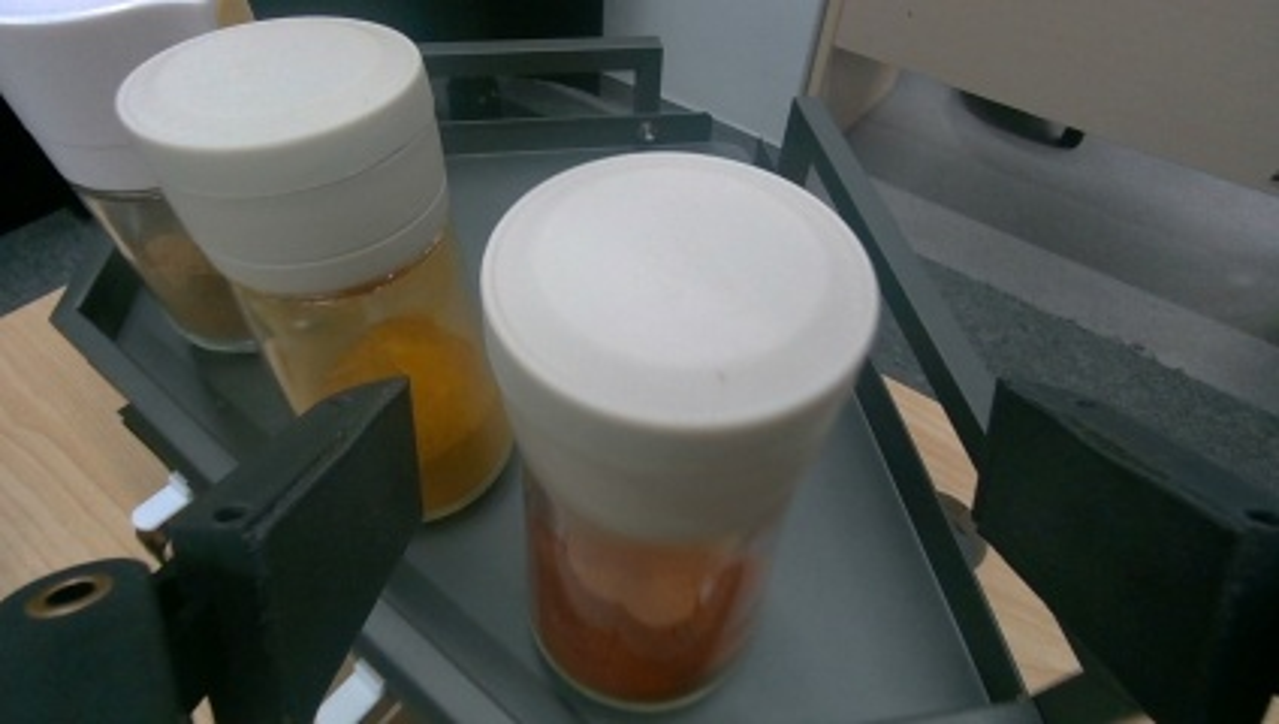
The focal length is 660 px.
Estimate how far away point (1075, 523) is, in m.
0.077
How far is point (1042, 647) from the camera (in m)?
0.289
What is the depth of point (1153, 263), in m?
1.360
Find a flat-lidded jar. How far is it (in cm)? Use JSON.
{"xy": [279, 113], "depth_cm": 11.2}
